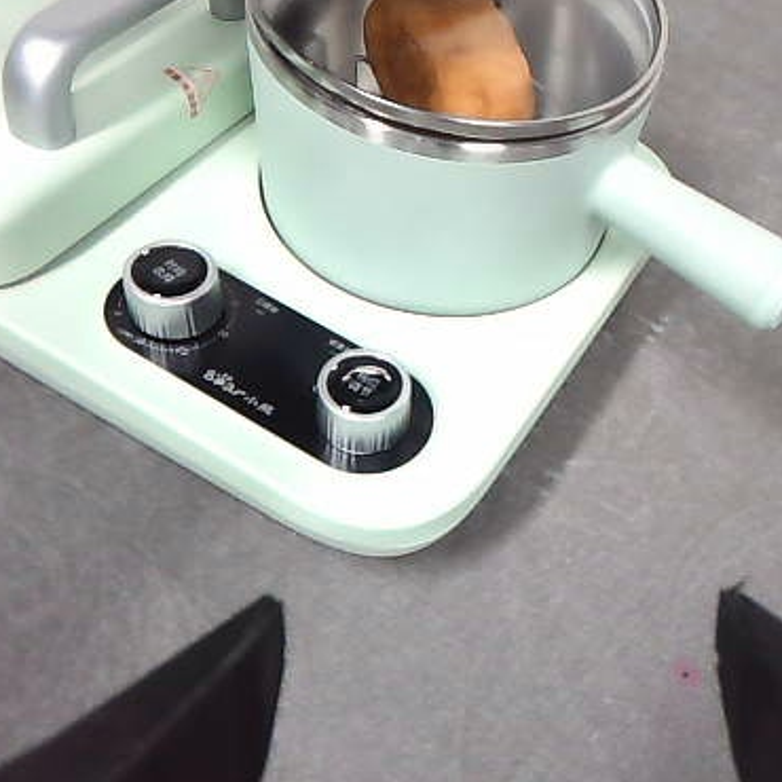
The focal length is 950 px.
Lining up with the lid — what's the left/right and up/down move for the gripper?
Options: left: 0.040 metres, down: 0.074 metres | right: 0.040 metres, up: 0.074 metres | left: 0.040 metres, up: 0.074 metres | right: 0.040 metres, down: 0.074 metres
right: 0.040 metres, up: 0.074 metres
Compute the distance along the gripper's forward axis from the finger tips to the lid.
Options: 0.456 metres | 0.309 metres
0.309 metres
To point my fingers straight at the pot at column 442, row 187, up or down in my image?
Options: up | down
up
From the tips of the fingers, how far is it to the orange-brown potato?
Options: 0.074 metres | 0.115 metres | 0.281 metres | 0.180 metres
0.281 metres
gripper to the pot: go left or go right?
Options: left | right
left
